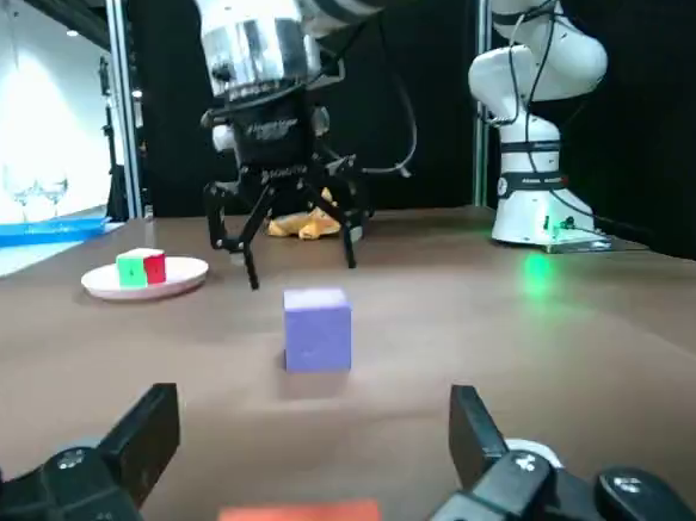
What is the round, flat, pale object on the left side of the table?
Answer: It is a plate.
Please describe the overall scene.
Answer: A brown tabletop holds several objects, and white robotic arms with dark fittings stand over and beyond it against a dark backdrop. The black jaws of a gripper are visible along the lower edge of the view. A brightly lit area with a blue surface can be seen at the far left.
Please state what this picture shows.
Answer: The picture shows a robotic workspace in which robotic arms and a gripper are positioned around a table with a few small objects on it.
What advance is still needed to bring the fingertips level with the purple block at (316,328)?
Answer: around 10.0 inches
